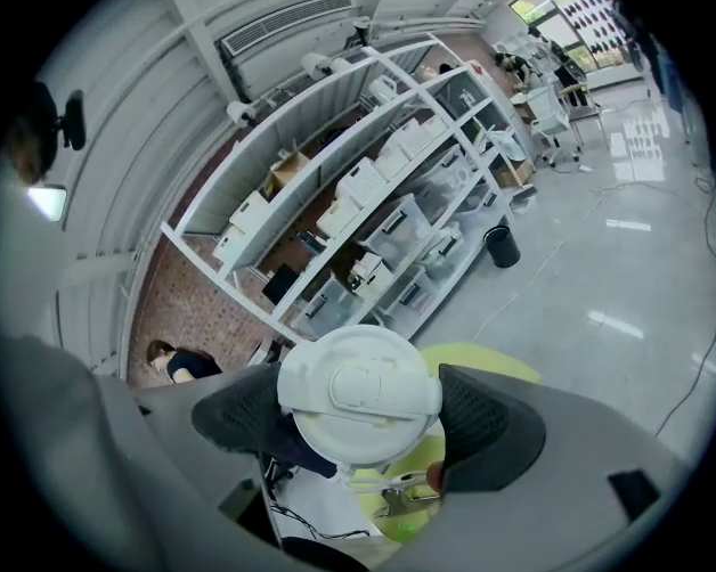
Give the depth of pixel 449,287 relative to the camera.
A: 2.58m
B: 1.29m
B
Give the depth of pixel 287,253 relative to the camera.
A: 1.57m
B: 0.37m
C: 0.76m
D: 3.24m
A
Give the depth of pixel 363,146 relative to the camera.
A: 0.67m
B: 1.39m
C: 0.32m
B
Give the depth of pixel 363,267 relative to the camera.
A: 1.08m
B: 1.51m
A
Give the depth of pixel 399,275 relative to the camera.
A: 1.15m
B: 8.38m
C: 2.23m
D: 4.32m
A
